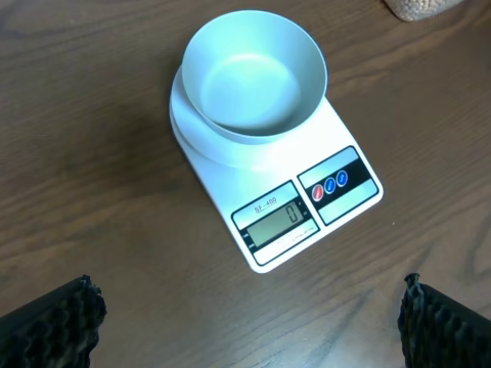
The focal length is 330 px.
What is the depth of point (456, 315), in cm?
7.7
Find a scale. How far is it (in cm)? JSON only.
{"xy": [291, 185], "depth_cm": 31.5}
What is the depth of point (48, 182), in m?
0.31
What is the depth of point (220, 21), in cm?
28.4
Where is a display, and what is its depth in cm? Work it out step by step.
Pixel: (286, 216)
Opposite edges: (252, 237), (298, 210)
Apparent size = sqrt((298 - 252)^2 + (237 - 210)^2) = 53 px
Actual size: about 5.1 cm
Depth = focal length * actual size / apparent size = 330 * 5.1 / 53 = 31.8 cm
